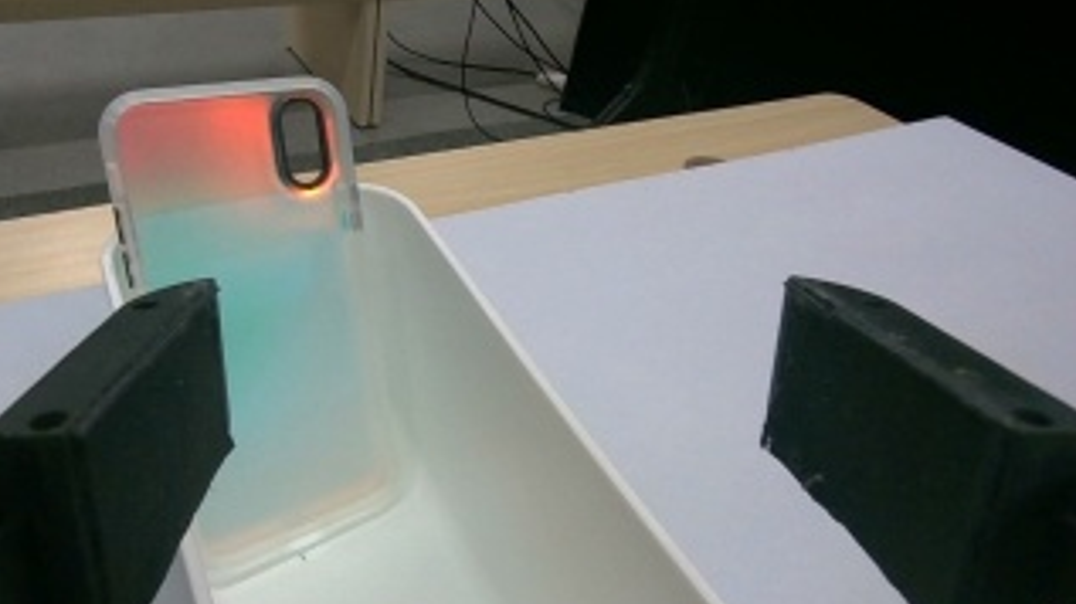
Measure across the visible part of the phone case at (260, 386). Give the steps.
Actual span ~ 14.9 cm
Opposite edges: (218, 87), (285, 554)
Apparent span = sqrt((285 - 218)**2 + (554 - 87)**2) = 472 px
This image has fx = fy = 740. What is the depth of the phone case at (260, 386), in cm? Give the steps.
Distance = focal length * actual span / apparent span = 740 * 14.9 / 472 = 23.4 cm
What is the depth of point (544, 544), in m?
0.195
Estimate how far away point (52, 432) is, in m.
0.064
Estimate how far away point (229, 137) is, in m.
0.222
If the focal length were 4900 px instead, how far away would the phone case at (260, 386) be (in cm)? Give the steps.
Distance = focal length * actual span / apparent span = 4900 * 14.9 / 472 = 154.7 cm
